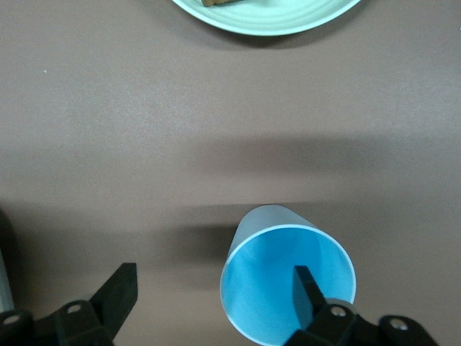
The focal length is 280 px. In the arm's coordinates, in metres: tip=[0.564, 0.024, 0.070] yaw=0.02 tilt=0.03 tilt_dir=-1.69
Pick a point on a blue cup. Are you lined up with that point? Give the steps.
Blue cup: pixel (274, 241)
Spot straight below the gripper: (221, 238)
Error right in the image ≈ 0.046 m
Error up in the image ≈ -0.003 m
Image right, in the arm's axes = (cos(yaw), sin(yaw)) = (cos(0.02), sin(0.02)) = (1.000, 0.020)
Image up, in the arm's axes = (-sin(yaw), cos(yaw)) = (-0.020, 1.000)
Move = error right × image right + error up × image up = 0.046 × (1.000, 0.020) + (-0.003) × (-0.020, 1.000) = (0.046, -0.002) m
Target = tip + move = (0.564, 0.024) + (0.046, -0.002) = (0.610, 0.022) m
Length of the move = √(0.046² + (-0.002)²) = 0.046 m
Lined up (within 0.02 m)? 0.046 ≥ 0.02, so no
